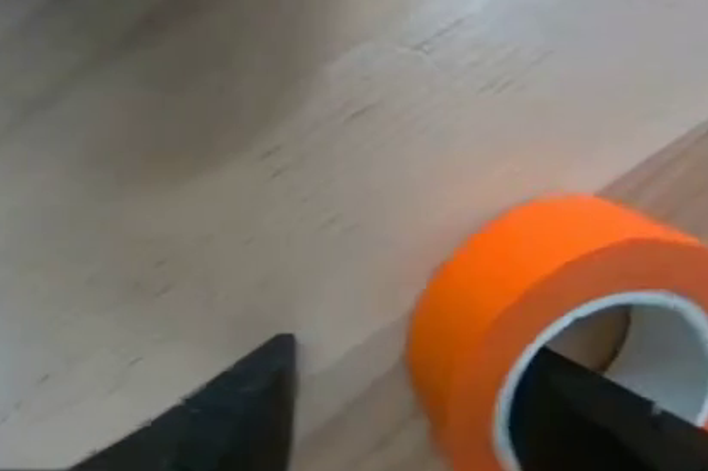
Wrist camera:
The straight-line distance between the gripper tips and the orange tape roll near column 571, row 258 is 40 mm.
